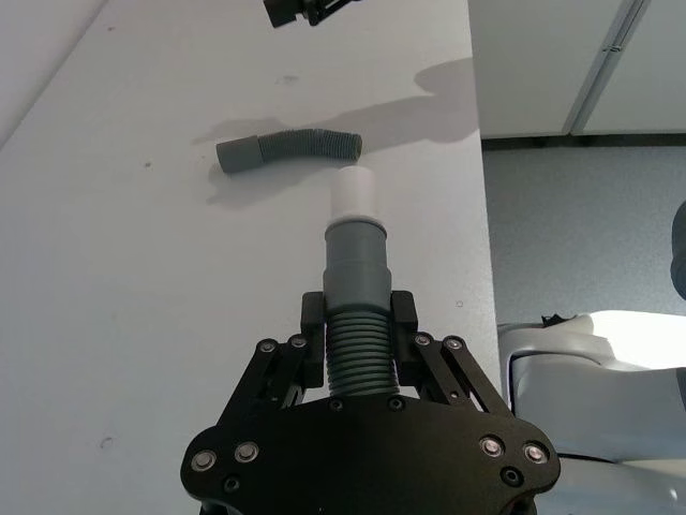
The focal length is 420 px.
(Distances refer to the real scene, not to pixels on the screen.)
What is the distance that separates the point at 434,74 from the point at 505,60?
0.947 m

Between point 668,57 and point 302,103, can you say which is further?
point 668,57

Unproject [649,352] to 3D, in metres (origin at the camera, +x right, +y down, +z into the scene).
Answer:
(0.539, 0.164, 0.733)

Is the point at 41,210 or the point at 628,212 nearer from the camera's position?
the point at 41,210

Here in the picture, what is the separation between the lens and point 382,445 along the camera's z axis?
4.16 inches

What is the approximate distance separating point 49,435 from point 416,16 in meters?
0.558

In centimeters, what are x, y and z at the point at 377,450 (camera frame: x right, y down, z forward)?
(0.9, 4.7, 10.4)

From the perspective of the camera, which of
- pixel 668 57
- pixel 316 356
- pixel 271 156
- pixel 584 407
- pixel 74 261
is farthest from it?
pixel 668 57

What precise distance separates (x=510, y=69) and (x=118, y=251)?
1.285 metres

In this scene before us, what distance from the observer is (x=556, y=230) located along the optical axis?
1360 millimetres

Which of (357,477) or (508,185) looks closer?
(357,477)

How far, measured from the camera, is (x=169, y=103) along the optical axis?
0.437 metres

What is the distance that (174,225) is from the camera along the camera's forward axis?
0.347 metres

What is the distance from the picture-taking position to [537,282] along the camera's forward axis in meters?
1.250

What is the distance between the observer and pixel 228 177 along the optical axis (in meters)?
0.380

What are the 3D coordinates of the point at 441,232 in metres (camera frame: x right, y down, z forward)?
(0.081, -0.022, 0.347)

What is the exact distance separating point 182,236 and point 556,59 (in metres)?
1.298

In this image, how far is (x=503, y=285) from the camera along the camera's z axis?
1245mm

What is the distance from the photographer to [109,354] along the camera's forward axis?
27.9cm

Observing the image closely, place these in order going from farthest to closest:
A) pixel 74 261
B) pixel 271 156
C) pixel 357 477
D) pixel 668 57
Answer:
1. pixel 668 57
2. pixel 271 156
3. pixel 74 261
4. pixel 357 477

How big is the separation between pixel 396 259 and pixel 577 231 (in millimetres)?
1254

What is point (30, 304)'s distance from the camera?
11.66 inches

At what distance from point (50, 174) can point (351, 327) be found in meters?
0.354
